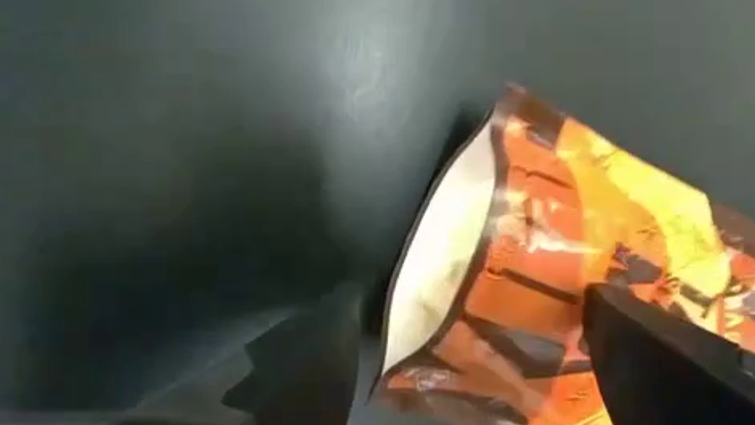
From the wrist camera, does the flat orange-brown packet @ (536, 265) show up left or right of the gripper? right
